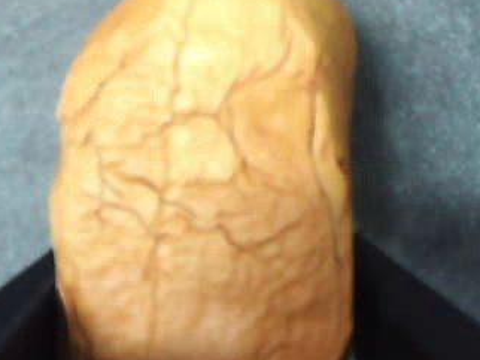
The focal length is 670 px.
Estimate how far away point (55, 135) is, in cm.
14.4
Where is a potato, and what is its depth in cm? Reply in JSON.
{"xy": [201, 197], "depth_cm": 8.9}
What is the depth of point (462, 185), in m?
0.138
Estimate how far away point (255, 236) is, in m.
0.089
